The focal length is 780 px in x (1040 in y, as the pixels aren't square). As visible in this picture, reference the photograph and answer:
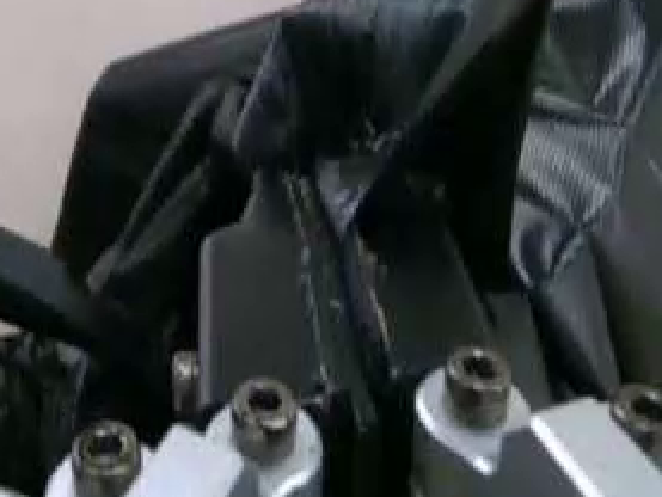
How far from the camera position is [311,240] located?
11.9 cm

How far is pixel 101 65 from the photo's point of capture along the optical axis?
0.408m

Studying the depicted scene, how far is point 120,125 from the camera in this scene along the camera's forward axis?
0.285 metres

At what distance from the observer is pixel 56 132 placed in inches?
16.15

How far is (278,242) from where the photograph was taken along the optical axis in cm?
11.8
